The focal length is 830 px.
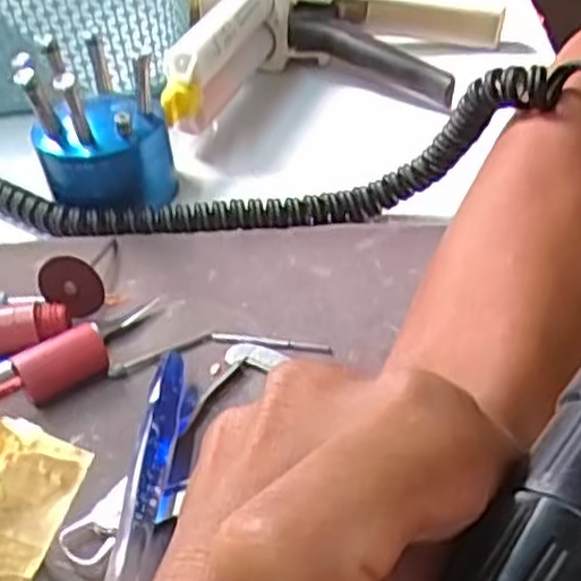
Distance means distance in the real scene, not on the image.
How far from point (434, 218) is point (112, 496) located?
0.609 feet

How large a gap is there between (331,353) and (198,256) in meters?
0.084

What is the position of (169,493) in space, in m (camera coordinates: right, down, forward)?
(-0.037, 0.061, 0.250)

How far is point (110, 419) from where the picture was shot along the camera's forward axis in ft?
0.917

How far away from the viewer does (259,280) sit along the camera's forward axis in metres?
0.334

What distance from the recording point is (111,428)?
0.275m

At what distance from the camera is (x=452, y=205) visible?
1.178ft

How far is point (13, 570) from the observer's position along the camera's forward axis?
6.39 inches

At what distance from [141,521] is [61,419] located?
6.2 centimetres

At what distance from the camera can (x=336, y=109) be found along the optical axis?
480 millimetres

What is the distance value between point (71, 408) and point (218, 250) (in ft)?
0.324

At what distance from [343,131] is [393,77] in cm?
6.2

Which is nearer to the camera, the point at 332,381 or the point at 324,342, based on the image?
the point at 332,381

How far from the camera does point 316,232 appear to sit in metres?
0.350

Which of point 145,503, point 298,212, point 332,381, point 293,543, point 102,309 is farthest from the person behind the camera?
point 298,212

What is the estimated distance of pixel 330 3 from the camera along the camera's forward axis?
18.63 inches

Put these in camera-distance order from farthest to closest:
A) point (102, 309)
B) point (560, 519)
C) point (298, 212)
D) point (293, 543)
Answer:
1. point (298, 212)
2. point (102, 309)
3. point (560, 519)
4. point (293, 543)

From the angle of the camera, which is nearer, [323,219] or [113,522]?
[113,522]

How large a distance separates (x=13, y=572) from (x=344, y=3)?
40.4 cm

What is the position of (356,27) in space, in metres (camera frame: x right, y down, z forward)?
(0.035, -0.140, 0.454)

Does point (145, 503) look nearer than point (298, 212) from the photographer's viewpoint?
Yes

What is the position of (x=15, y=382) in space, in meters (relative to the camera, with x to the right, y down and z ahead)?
(-0.093, 0.031, 0.283)

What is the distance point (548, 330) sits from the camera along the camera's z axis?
9.26 inches
